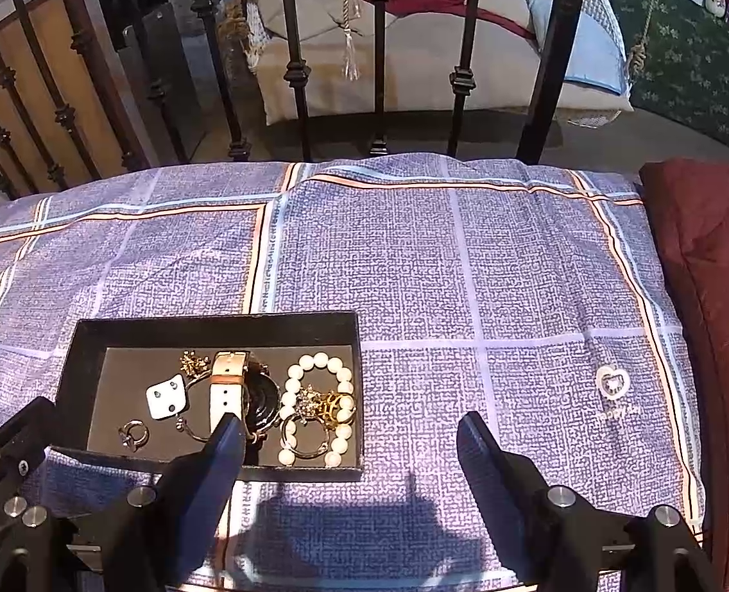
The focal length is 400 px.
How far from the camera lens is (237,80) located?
59.22 inches

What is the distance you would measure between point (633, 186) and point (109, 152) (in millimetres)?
832

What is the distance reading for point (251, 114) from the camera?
134.6cm

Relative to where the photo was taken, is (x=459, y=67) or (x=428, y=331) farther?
(x=459, y=67)

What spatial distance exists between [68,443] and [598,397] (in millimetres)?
362

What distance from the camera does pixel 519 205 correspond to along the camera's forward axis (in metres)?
0.331

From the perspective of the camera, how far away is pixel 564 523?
6.1cm

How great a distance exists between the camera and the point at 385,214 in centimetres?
32.9

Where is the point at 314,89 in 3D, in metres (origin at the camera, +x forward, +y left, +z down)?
(0.904, 0.121, -0.528)

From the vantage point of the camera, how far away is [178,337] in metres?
0.248

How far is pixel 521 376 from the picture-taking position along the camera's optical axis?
0.816 feet

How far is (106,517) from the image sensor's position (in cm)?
5.8

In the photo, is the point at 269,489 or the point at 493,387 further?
the point at 493,387

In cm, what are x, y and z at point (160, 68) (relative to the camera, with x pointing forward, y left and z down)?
(90.3, 58.4, -67.5)

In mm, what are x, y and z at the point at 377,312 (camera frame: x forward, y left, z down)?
(278, -9, 12)

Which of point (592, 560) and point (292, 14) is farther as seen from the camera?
point (292, 14)

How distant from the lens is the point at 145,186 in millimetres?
362

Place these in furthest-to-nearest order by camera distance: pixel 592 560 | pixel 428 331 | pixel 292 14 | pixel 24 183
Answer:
pixel 24 183 → pixel 292 14 → pixel 428 331 → pixel 592 560

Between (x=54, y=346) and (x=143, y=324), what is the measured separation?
0.383ft

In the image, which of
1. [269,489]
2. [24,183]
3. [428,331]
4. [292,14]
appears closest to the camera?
[269,489]

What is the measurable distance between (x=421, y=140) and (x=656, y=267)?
3.437 feet

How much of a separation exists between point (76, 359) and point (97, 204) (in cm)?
21.3

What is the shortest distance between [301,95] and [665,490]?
0.603 metres
